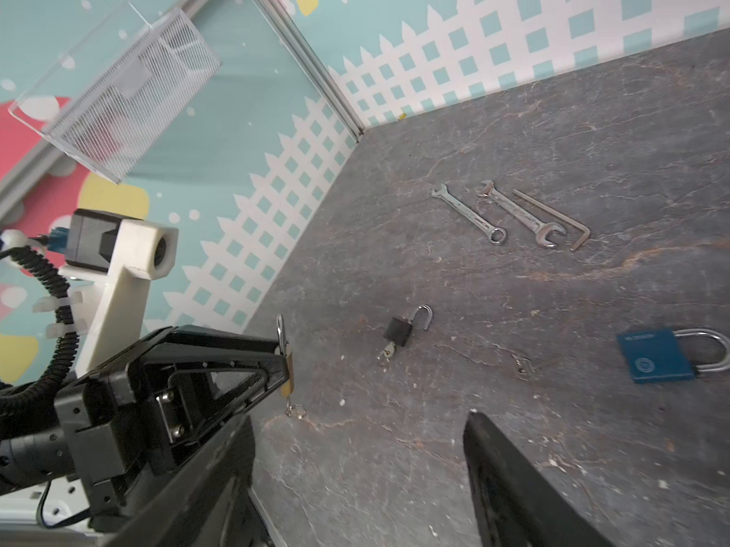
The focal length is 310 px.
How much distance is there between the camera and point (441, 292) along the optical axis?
1.324 feet

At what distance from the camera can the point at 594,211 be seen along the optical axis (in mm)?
336

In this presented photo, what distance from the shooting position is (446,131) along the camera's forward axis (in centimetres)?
57.8

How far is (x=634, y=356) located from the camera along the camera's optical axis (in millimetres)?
247

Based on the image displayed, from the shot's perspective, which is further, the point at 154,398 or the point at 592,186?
the point at 592,186

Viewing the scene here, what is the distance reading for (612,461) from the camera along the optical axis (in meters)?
0.24

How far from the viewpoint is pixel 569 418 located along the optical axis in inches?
10.38

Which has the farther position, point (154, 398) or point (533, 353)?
point (533, 353)

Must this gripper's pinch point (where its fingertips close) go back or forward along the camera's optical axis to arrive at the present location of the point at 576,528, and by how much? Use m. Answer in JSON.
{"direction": "back", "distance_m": 0.037}

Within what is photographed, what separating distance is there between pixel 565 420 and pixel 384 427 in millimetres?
180

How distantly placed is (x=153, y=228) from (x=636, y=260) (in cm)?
39.4

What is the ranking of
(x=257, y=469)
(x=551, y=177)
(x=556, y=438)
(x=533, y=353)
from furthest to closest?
(x=257, y=469) → (x=551, y=177) → (x=533, y=353) → (x=556, y=438)

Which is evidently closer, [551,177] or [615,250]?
[615,250]

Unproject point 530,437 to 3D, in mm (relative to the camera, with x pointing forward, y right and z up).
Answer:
(273, 143, -132)

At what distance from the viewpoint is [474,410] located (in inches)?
12.23

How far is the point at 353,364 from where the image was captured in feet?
1.41

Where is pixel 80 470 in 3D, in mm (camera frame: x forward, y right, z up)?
(150, -139, -90)

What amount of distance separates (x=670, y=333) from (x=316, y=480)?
1.222 feet

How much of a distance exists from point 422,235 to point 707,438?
1.110 feet

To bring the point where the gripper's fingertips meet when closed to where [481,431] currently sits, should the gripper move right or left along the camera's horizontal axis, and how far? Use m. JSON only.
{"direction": "right", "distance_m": 0.035}

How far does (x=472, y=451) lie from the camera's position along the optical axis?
0.09m

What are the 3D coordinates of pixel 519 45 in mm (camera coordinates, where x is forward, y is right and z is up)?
(503, 258, 358)

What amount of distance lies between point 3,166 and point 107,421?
565mm

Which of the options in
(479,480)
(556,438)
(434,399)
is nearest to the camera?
(479,480)

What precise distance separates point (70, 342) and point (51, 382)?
22mm

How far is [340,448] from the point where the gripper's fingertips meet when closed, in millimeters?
321

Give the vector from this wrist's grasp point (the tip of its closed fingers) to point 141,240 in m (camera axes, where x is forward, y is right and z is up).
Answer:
(0.077, -0.126, 0.065)
